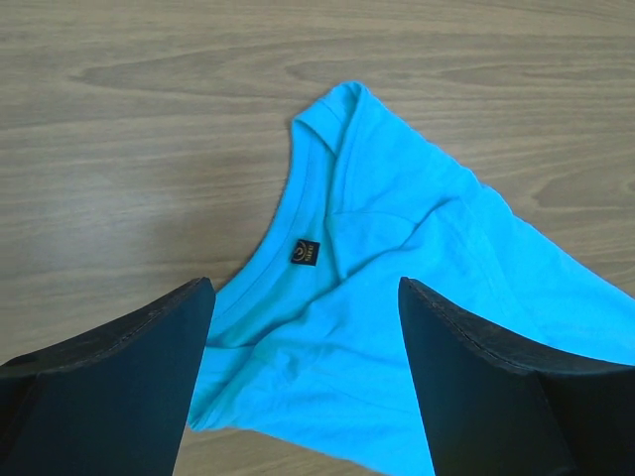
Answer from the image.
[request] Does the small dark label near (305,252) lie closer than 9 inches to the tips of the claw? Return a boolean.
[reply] True
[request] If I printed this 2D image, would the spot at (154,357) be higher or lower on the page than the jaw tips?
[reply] Lower
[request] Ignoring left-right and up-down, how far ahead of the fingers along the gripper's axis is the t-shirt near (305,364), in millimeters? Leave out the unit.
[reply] 18
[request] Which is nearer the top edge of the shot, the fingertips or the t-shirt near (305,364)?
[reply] The fingertips
